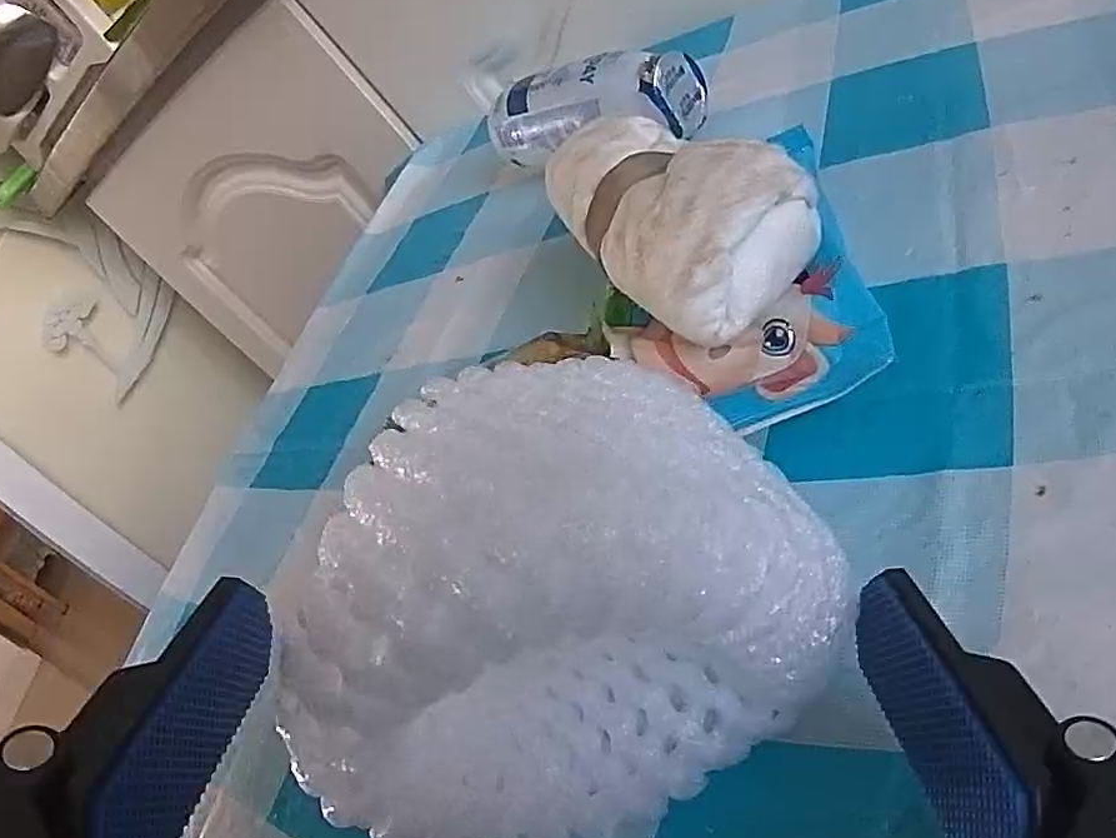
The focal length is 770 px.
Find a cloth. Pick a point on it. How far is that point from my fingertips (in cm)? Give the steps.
Where the fingertips would meet: at (577, 585), depth ≈ 12.9 cm
Cloth: at (706, 242), depth ≈ 15.5 cm
Forward = object depth − fingertip depth = 15.5 − 12.9 = 2.6 cm
Right of the fingertips ≈ 2.7 cm
Down from the fingertips ≈ -6.3 cm
Distance = √(forward² + right² + down²) = √(2.6² + 2.7² + (-6.3)²) = 7.3 cm
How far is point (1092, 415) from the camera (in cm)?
12.5
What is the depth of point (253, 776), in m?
0.191
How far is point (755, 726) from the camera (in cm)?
11.6
